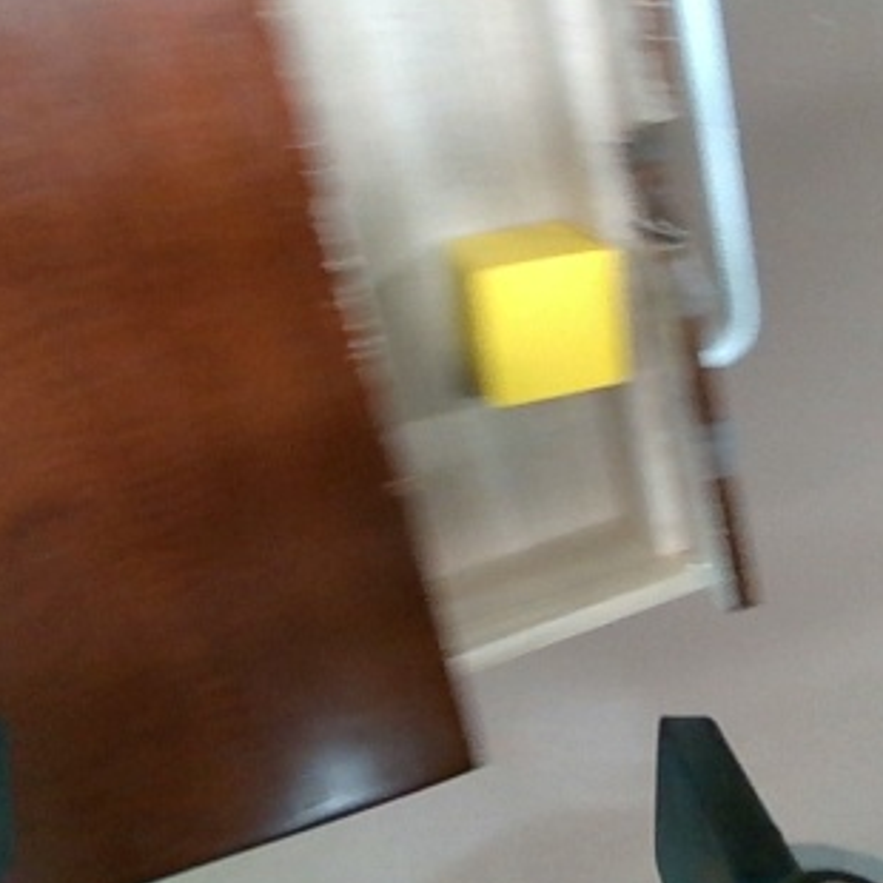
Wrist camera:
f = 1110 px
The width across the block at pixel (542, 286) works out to 6 cm.
